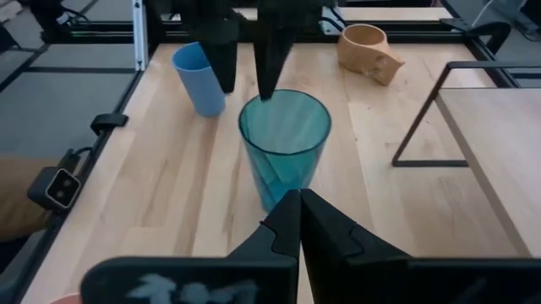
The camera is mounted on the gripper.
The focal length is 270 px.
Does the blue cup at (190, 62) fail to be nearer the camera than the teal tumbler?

Yes.

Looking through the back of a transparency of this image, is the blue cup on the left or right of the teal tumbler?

Right.

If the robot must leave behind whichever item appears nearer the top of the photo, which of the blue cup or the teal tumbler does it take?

The teal tumbler.

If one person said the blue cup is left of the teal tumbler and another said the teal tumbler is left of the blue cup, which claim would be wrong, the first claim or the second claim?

The second claim.

